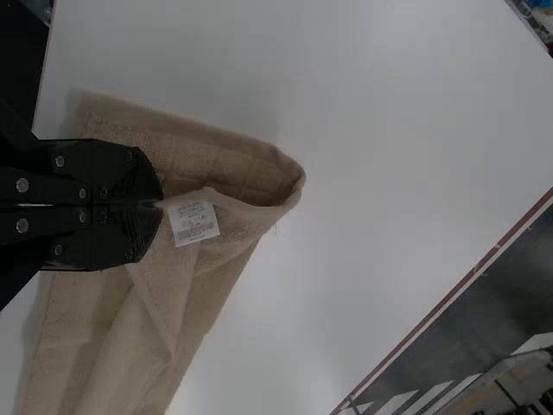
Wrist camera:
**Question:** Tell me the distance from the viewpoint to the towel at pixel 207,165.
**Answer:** 253 mm.

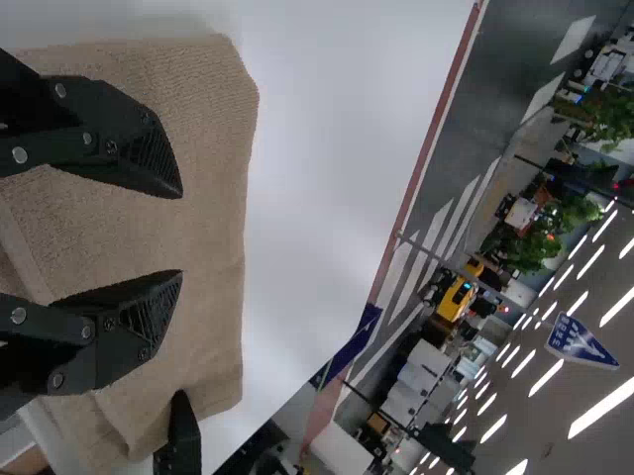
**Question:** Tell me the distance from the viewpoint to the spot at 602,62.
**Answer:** 7461 mm.

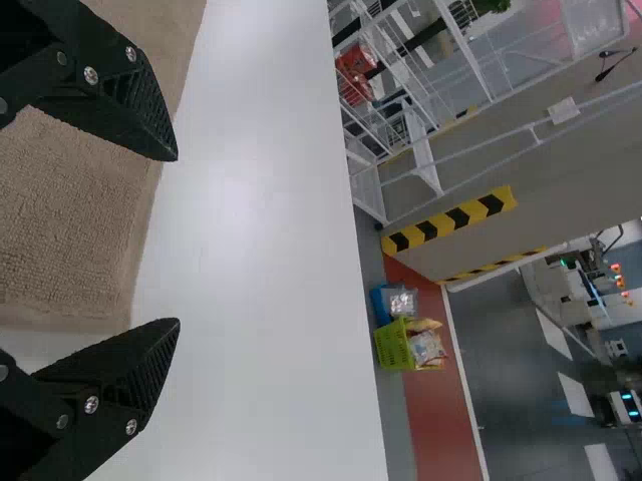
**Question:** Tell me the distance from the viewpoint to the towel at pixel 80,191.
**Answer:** 245 mm.

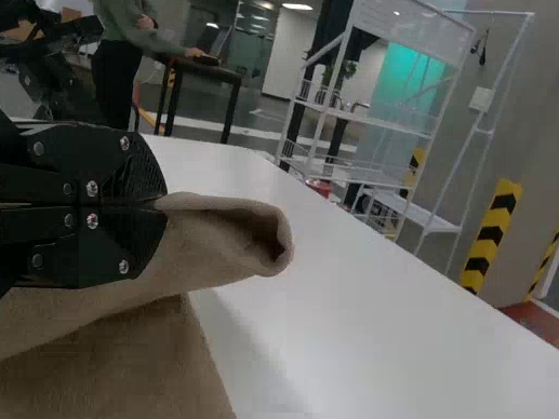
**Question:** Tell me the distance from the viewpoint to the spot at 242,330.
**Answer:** 416 mm.

